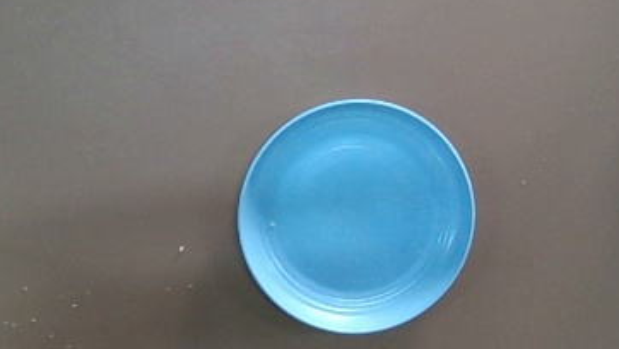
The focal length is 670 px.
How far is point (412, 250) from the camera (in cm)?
57.1
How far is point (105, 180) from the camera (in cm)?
55.6
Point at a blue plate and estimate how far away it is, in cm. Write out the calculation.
Location: (358, 212)
Edges: (273, 300), (440, 133)
Size in the image = √((440 − 273)² + (300 − 133)²) = 236 px
Actual size ≈ 19.6 cm
Distance from the camera = focal length × actual size ÷ size in the image = 670 × 19.6 ÷ 236 = 55.6 cm
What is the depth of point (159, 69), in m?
0.55
